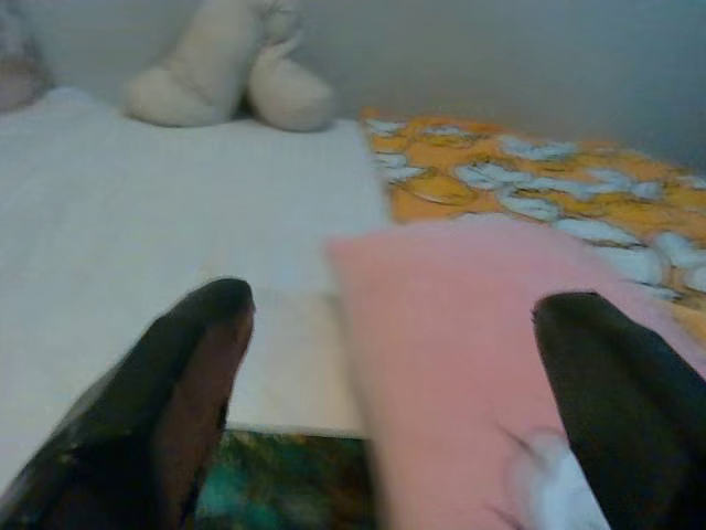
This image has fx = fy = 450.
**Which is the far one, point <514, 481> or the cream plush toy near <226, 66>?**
cream plush toy near <226, 66>

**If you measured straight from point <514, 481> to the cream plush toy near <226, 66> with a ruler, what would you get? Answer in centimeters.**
98.2

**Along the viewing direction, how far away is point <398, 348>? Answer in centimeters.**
28.5

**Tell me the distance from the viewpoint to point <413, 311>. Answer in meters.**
0.302

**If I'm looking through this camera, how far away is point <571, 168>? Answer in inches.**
38.2

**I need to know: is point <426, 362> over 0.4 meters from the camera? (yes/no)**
no

